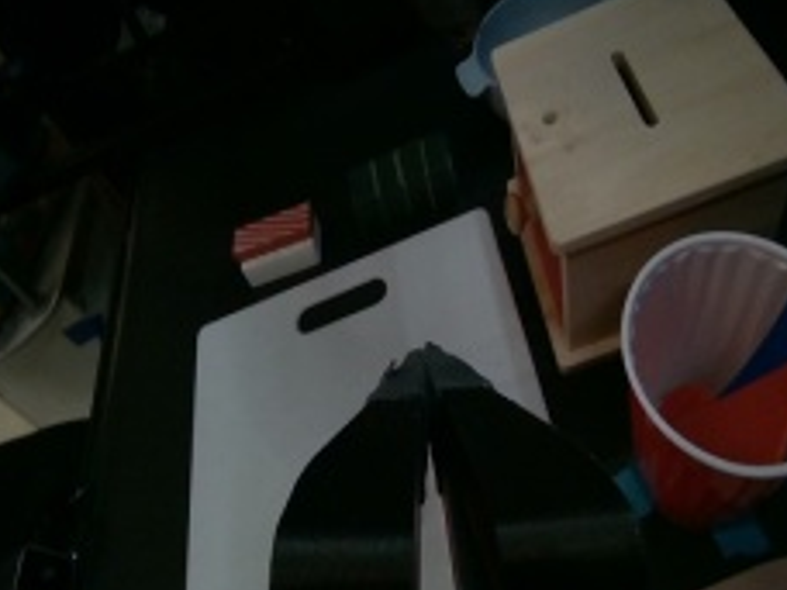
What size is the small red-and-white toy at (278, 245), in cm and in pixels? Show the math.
Real size: about 7.3 cm
Edge pixels: (238, 261), (315, 232)
Apparent size = sqrt((315 - 238)^2 + (261 - 232)^2) = 82 px
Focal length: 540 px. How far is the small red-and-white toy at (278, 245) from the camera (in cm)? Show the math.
Distance = focal length * real size / apparent size = 540 * 7.3 / 82 = 48.1 cm
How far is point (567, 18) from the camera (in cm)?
37.5
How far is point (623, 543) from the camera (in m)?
0.071
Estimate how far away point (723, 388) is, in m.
0.308
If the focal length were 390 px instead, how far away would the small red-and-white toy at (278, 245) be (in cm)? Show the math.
Distance = focal length * real size / apparent size = 390 * 7.3 / 82 = 34.7 cm
